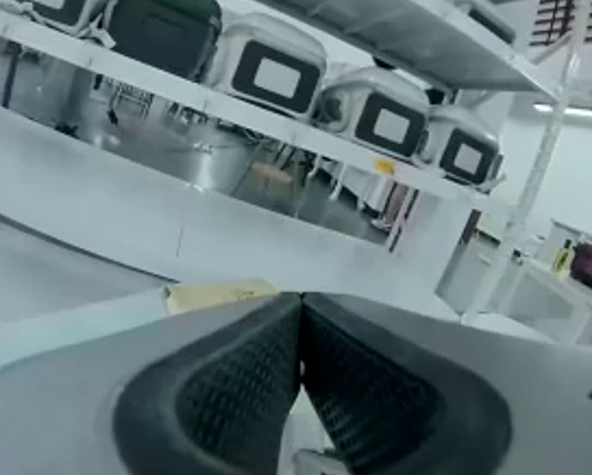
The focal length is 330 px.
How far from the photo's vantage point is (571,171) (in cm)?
355.2

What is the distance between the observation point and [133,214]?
84.9 centimetres

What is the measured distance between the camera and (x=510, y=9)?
1.099 meters

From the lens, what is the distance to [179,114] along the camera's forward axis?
15.348 ft

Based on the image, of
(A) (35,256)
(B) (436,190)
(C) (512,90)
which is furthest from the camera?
(C) (512,90)

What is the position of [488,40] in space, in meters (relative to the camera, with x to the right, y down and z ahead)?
(0.528, -0.491, 0.684)

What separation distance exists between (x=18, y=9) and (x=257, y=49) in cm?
63.3

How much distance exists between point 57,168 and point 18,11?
1.519 ft

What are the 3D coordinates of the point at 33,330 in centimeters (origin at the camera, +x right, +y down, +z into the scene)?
(-35.2, 15.0, 39.7)

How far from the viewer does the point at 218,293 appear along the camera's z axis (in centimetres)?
61.6

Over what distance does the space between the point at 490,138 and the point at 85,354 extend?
1218mm

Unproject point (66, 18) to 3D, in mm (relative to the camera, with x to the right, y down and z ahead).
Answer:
(-592, -503, 589)

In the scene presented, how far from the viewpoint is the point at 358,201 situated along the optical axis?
3889mm

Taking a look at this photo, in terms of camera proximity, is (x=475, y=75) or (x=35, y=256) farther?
(x=475, y=75)

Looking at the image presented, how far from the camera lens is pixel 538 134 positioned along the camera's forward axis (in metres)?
3.942

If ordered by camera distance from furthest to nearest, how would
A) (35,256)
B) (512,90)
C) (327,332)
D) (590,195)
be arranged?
(590,195) > (512,90) > (35,256) > (327,332)

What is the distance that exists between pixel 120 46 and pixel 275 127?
1.541 ft

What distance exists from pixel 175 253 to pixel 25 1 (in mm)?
759

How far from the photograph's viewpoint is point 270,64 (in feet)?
2.542

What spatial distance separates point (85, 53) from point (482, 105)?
143.9cm

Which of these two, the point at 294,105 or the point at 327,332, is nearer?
the point at 327,332

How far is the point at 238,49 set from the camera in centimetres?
73.3

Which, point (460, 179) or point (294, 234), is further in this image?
point (294, 234)
